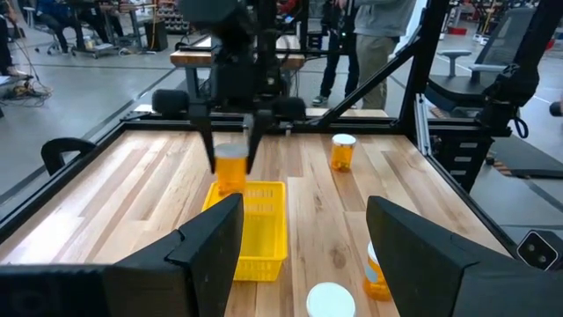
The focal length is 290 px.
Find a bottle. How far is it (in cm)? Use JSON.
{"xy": [376, 289], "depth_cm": 33.4}
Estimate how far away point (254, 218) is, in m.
0.455
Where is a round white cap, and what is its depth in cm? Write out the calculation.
Location: (331, 303)
Opposite edges: (307, 299), (353, 299)
Size in the image = 353 − 307 = 46 px
Real size ≈ 4.3 cm
Distance from the camera = focal length × real size ÷ size in the image = 290 × 4.3 ÷ 46 = 27.1 cm
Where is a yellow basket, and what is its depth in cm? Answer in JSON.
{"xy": [259, 232], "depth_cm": 43.0}
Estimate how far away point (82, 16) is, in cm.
451.7
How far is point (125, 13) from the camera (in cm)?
484.8
